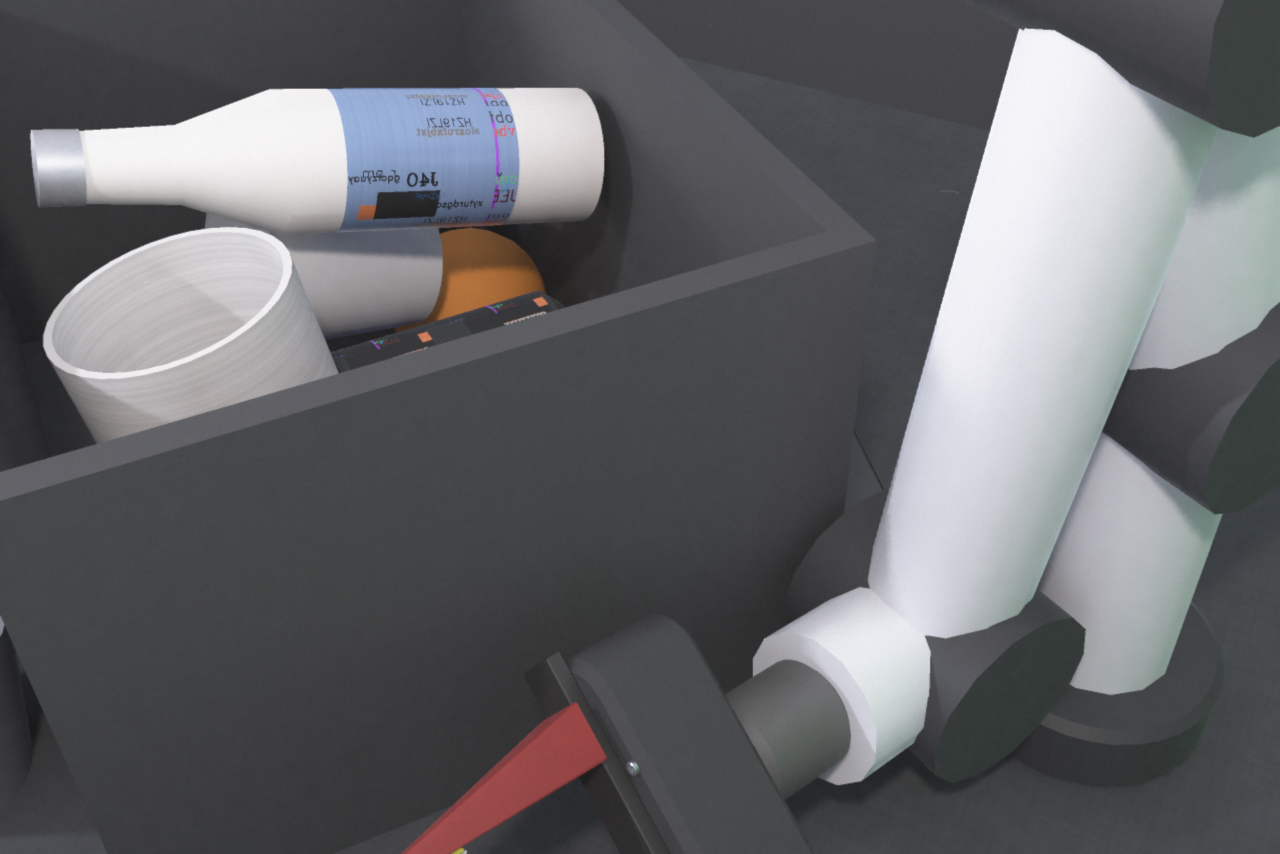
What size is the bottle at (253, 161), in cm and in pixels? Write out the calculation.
True size ≈ 23.2 cm
Endpoints: (32, 163), (603, 159)
Apparent size = sqrt((603 - 32)^2 + (163 - 159)^2) = 571 px
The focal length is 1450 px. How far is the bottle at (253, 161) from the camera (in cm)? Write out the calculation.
Depth = focal length * true size / apparent size = 1450 * 23.2 / 571 = 58.9 cm
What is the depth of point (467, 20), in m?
0.81
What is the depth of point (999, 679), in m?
0.53
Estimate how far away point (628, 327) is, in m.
0.47
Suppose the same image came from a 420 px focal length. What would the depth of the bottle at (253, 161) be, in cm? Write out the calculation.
Depth = focal length * true size / apparent size = 420 * 23.2 / 571 = 17.1 cm
